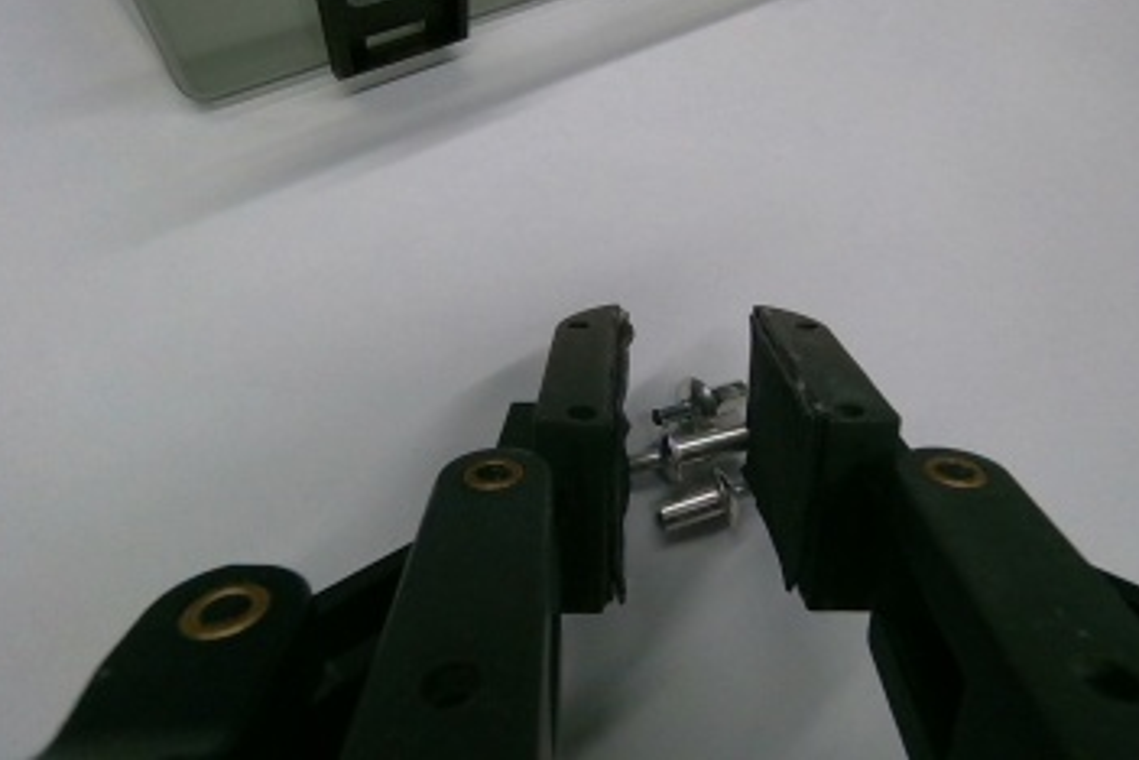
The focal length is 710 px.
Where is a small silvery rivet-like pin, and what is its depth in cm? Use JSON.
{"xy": [705, 508], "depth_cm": 10.6}
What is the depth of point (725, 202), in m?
0.140
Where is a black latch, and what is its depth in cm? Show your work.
Pixel: (391, 21)
Endpoints: (322, 29), (465, 29)
Size in pixels = 465 − 322 = 143 px
Physical size ≈ 2.7 cm
Depth = focal length × physical size ÷ size in pixels = 710 × 2.7 ÷ 143 = 13.4 cm
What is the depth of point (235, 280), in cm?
11.2
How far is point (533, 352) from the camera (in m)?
0.117
